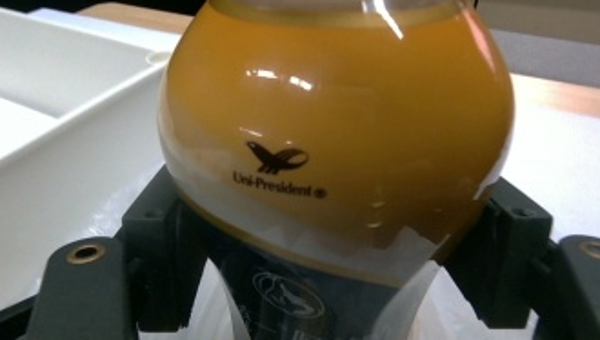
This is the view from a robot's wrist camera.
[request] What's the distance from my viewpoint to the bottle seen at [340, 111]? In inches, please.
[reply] 2.3 in
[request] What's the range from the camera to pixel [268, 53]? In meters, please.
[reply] 0.061 m
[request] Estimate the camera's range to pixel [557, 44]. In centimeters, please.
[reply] 128.4 cm
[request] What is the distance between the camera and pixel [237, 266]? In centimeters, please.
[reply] 7.5 cm
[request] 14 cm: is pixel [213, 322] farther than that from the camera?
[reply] Yes
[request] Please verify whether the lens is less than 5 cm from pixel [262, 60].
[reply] No
